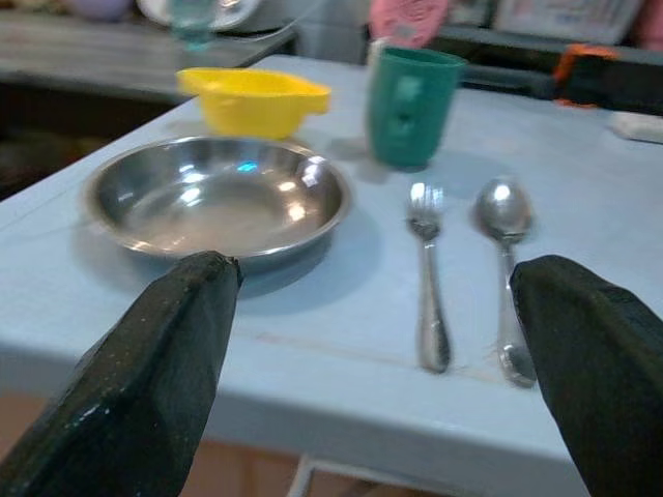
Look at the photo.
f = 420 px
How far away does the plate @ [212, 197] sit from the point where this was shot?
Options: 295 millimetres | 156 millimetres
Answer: 295 millimetres
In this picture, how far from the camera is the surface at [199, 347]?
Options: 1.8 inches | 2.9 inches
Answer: 2.9 inches
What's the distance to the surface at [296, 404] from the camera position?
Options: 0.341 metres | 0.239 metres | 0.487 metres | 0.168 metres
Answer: 0.168 metres
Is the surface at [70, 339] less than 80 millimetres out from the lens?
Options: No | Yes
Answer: No
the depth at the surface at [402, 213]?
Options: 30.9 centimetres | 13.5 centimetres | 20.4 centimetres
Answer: 30.9 centimetres
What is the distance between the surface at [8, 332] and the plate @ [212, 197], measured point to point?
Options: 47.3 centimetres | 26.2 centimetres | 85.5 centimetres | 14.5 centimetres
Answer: 14.5 centimetres
